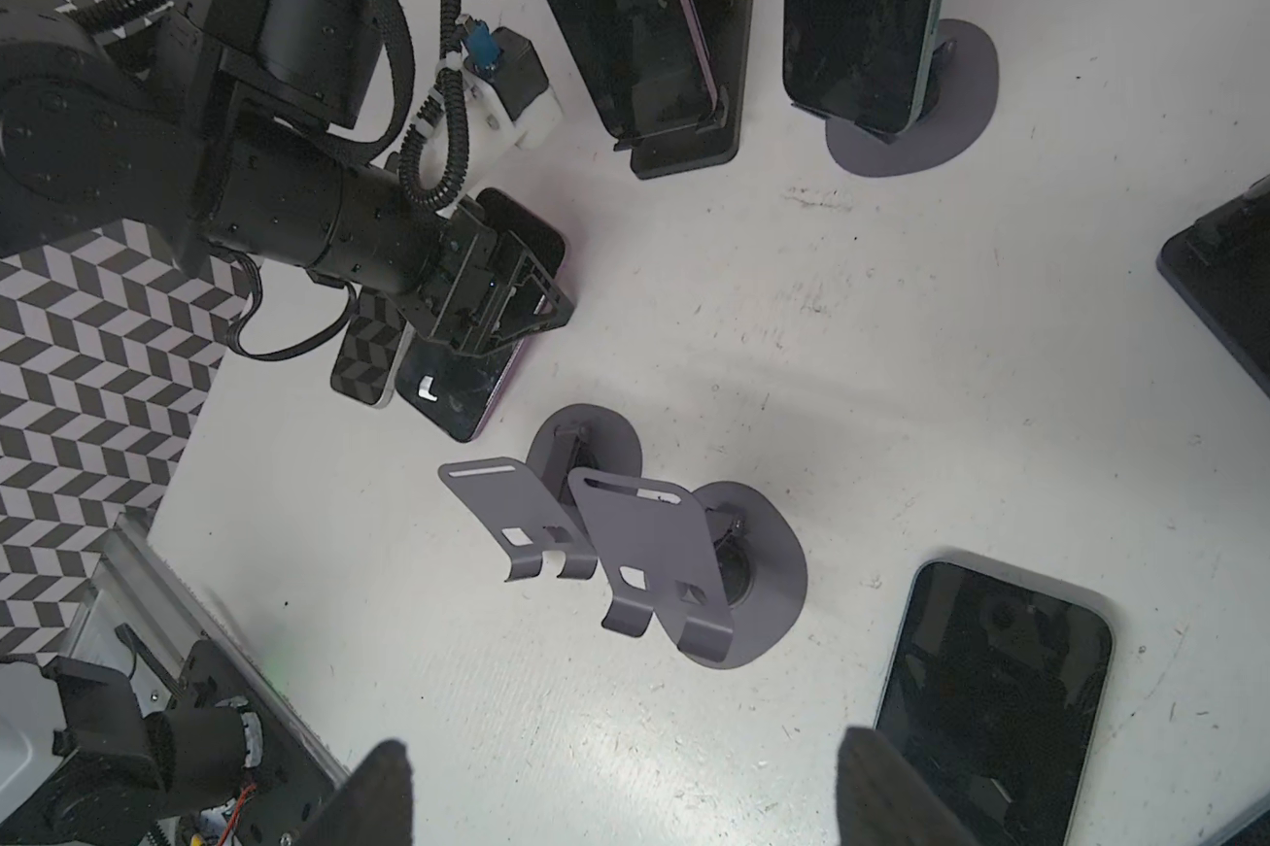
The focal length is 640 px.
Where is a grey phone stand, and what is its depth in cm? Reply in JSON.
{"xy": [701, 556], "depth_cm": 24.3}
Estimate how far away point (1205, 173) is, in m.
0.268
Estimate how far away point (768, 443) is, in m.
0.332
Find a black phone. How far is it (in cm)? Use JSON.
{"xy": [998, 660], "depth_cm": 25.8}
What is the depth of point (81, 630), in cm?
62.9
